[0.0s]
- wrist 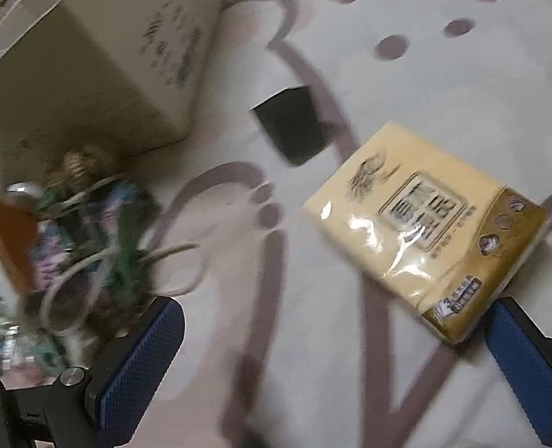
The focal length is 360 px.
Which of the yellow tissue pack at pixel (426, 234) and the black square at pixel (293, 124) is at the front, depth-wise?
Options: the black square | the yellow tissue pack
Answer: the yellow tissue pack
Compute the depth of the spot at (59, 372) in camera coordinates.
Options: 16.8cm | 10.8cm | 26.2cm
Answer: 16.8cm
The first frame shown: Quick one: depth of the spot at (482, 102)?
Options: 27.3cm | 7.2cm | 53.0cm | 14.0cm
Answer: 14.0cm
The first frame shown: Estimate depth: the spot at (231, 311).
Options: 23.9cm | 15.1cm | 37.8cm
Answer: 15.1cm
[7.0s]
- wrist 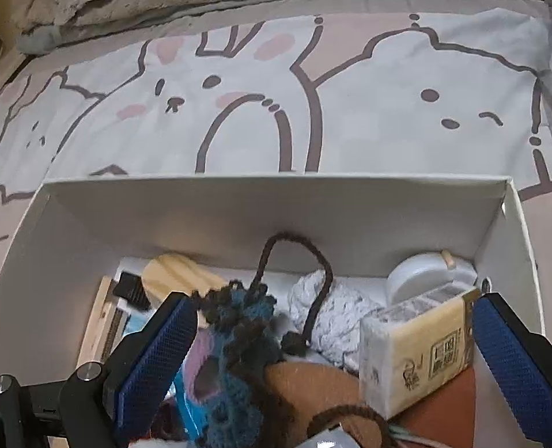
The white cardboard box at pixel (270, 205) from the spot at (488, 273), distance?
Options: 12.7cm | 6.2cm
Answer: 12.7cm
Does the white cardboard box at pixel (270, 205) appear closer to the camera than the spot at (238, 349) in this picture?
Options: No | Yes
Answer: No
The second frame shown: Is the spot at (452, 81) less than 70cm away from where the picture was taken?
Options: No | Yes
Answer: Yes
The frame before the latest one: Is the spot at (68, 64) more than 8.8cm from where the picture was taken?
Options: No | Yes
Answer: Yes
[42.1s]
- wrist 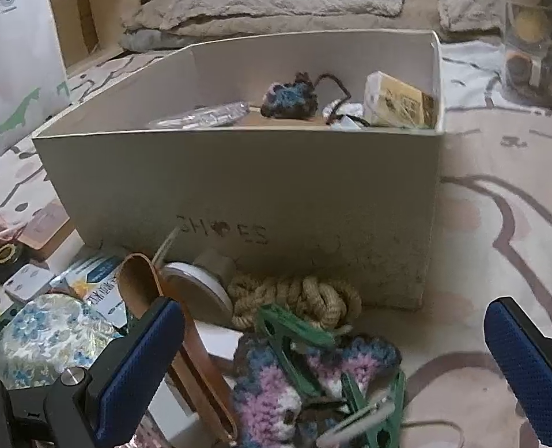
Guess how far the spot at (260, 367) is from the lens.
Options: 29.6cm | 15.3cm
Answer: 15.3cm
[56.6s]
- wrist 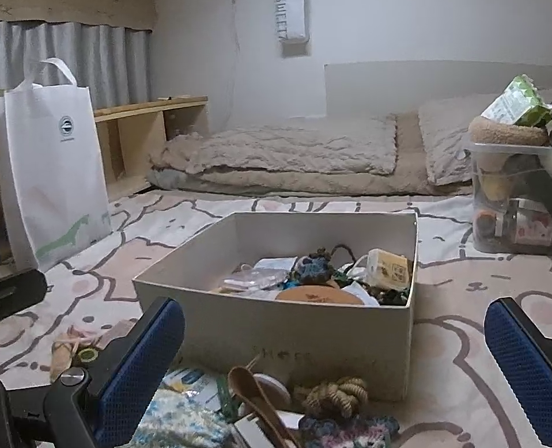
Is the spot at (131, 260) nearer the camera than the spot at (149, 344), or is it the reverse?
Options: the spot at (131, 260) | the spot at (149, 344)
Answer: the spot at (149, 344)
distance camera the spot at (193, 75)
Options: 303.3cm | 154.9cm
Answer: 154.9cm
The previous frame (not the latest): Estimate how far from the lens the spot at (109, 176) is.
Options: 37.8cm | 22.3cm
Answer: 22.3cm
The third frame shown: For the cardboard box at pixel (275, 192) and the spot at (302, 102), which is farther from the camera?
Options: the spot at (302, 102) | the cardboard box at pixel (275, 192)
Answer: the spot at (302, 102)
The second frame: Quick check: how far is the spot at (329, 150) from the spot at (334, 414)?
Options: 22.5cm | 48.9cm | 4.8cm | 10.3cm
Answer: 22.5cm
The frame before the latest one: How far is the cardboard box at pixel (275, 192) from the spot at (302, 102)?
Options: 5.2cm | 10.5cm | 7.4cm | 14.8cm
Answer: 14.8cm
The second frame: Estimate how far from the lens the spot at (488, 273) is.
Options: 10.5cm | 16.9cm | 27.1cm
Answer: 16.9cm
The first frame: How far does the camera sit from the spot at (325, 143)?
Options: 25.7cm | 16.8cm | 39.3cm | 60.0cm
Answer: 16.8cm
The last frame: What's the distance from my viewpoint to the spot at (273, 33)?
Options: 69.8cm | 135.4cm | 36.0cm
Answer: 135.4cm
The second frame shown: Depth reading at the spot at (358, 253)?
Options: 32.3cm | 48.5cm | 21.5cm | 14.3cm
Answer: 21.5cm
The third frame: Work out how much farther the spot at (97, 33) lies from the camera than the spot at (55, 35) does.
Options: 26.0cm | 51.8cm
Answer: 51.8cm
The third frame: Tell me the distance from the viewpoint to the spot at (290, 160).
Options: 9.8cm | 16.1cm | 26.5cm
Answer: 16.1cm
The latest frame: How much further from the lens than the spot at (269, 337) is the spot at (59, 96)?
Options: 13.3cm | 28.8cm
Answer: 28.8cm
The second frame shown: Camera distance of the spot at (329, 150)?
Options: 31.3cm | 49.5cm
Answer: 31.3cm
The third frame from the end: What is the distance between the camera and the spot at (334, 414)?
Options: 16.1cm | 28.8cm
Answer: 16.1cm
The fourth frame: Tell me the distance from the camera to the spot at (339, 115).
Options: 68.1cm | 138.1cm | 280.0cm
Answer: 138.1cm
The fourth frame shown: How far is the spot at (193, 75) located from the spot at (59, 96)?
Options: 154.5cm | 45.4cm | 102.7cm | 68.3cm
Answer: 102.7cm
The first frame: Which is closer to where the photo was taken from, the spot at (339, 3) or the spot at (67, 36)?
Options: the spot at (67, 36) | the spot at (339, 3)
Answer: the spot at (67, 36)
